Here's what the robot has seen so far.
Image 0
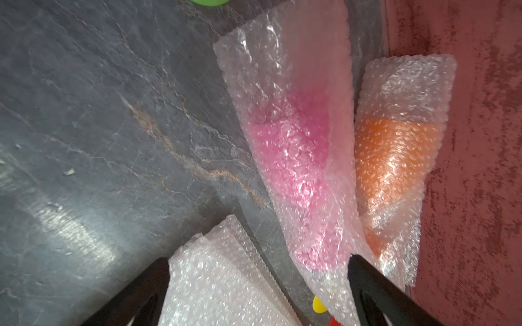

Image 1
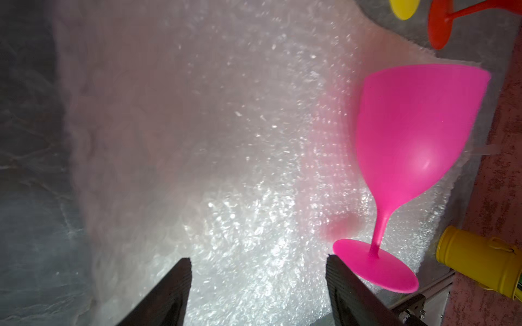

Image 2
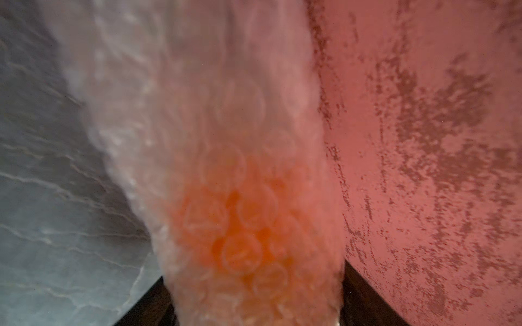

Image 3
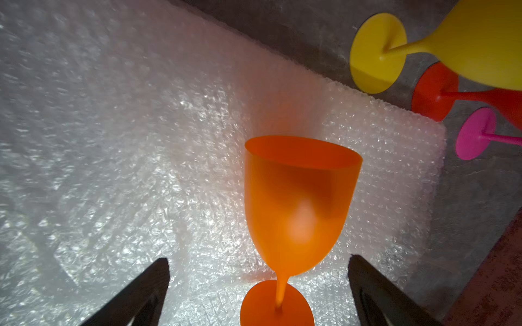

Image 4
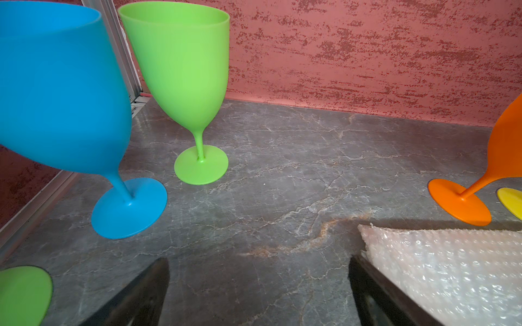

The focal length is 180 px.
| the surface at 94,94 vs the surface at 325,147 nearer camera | surface at 94,94 |
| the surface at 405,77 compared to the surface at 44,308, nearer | surface at 44,308 |
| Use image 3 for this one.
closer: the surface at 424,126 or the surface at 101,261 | surface at 101,261 |
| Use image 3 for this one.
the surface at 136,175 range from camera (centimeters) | 15 |
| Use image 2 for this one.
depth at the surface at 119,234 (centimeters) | 9 |
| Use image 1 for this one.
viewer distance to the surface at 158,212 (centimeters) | 14 |
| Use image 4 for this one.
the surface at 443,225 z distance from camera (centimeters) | 23 |
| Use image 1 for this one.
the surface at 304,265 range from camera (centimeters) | 19 |
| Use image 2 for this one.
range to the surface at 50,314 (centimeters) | 8 |
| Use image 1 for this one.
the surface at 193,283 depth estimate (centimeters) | 15 |
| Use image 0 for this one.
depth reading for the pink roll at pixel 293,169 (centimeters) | 14 |
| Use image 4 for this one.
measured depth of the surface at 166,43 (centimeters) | 12 |
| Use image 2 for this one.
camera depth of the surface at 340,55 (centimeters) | 9 |
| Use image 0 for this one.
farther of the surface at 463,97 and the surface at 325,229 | surface at 463,97 |
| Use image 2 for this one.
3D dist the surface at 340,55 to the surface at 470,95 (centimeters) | 5 |
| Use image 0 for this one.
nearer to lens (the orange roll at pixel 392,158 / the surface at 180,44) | surface at 180,44 |
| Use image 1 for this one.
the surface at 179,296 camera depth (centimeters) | 8 |
